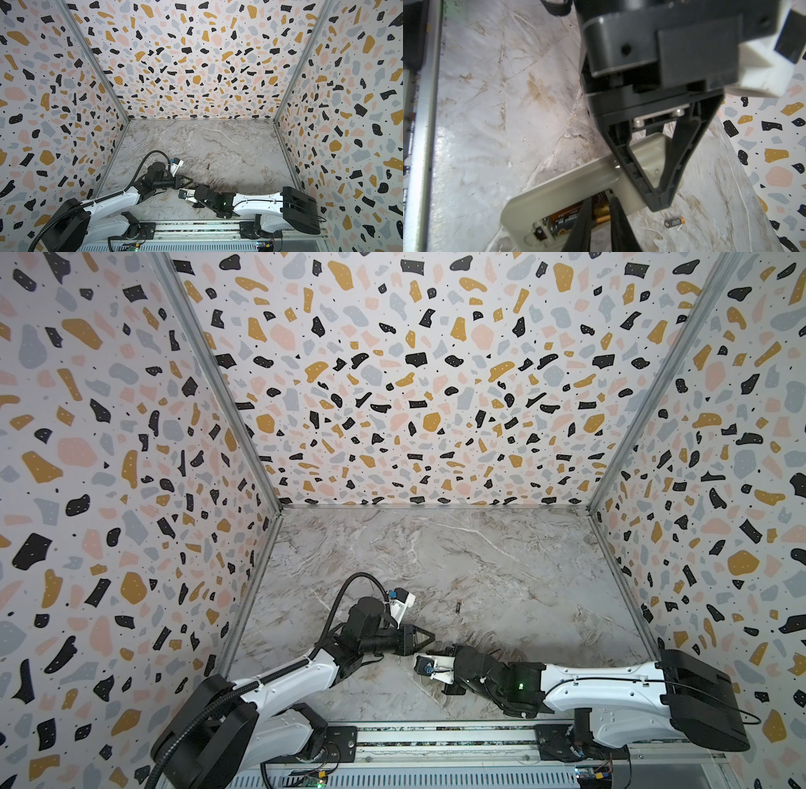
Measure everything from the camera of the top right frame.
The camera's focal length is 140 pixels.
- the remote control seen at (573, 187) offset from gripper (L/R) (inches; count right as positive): -0.7
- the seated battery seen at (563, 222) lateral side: left
